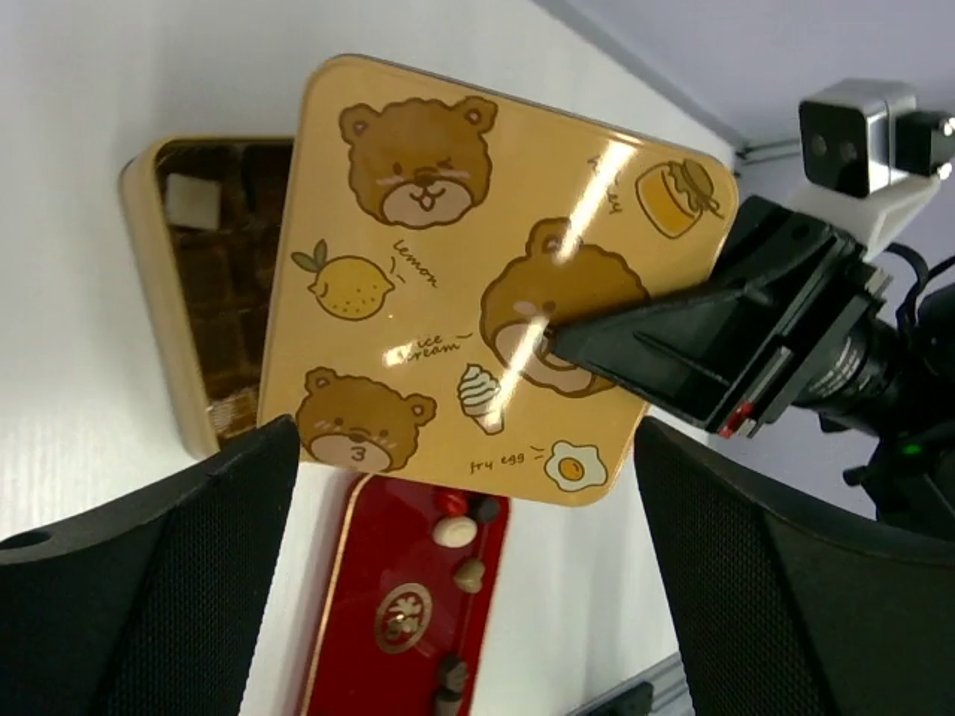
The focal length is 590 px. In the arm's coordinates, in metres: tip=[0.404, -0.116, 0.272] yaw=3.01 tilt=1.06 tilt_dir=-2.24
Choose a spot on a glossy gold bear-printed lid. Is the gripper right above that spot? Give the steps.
Glossy gold bear-printed lid: pixel (463, 217)
Spot straight below the gripper: (196, 389)
Error right in the picture ≈ 0.060 m
Error up in the picture ≈ 0.074 m
Picture right, in the arm's axes = (cos(yaw), sin(yaw)) = (cos(3.01), sin(3.01)) = (-0.991, 0.131)
Picture up, in the arm's axes = (-sin(yaw), cos(yaw)) = (-0.131, -0.991)
Move = error right * picture right + error up * picture up = 0.060 * (-0.991, 0.131) + 0.074 * (-0.131, -0.991) = (-0.069, -0.065) m
Target = tip + move = (0.404, -0.116) + (-0.069, -0.065) = (0.335, -0.181) m
Distance to move = sqrt((-0.069)^2 + (-0.065)^2) = 0.095 m
Lined up (within 0.02 m)? 0.095 >= 0.02, so no
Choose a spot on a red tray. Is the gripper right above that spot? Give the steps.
Red tray: pixel (369, 671)
Spot straight below the gripper: (196, 389)
Error right in the picture ≈ 0.139 m
Error up in the picture ≈ -0.226 m
Picture right, in the arm's axes = (cos(yaw), sin(yaw)) = (cos(3.01), sin(3.01)) = (-0.991, 0.131)
Picture up, in the arm's axes = (-sin(yaw), cos(yaw)) = (-0.131, -0.991)
Move = error right * picture right + error up * picture up = 0.139 * (-0.991, 0.131) + (-0.226) * (-0.131, -0.991) = (-0.108, 0.242) m
Target = tip + move = (0.404, -0.116) + (-0.108, 0.242) = (0.296, 0.126) m
Distance to move = sqrt((-0.108)^2 + 0.242^2) = 0.265 m
Lined up (within 0.02 m)? 0.265 >= 0.02, so no
